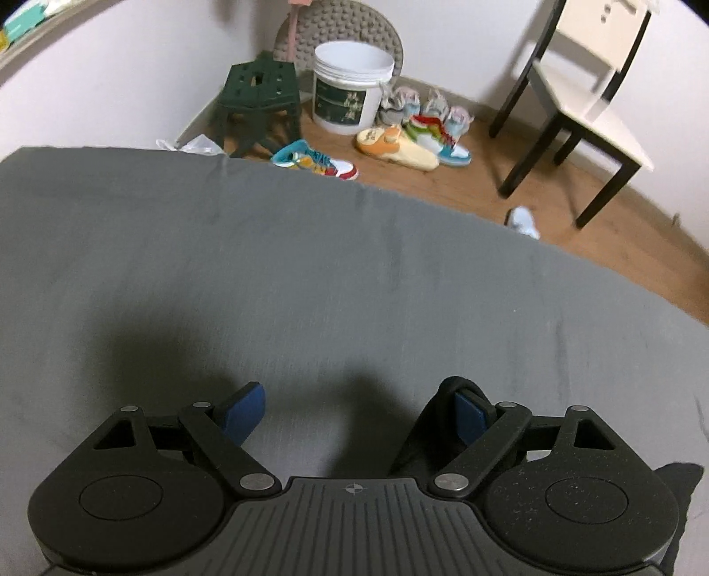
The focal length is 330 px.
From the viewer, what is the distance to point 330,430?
18.1cm

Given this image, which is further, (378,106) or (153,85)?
(378,106)

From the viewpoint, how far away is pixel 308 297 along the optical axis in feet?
0.69

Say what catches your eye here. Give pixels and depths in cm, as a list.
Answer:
- chair [590, 89]: 80.2 cm
- white bucket [350, 89]: 77.5 cm

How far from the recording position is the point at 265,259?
0.704ft

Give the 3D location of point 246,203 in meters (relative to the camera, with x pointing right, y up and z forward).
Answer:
(-0.080, 0.079, 0.229)

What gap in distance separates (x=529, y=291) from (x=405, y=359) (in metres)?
0.12

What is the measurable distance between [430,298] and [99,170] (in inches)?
12.34

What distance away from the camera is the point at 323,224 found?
0.23m

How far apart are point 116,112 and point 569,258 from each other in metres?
0.89

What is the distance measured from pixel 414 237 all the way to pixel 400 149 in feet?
2.68

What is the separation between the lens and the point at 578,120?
611mm

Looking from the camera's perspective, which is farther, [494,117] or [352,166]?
[494,117]

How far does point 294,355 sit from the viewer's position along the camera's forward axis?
19.5cm

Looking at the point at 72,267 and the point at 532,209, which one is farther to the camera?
the point at 532,209

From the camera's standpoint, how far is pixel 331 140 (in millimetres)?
946

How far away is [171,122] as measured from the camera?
2.466 ft

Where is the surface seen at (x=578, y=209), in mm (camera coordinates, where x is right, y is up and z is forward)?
(913, 405, 1072)
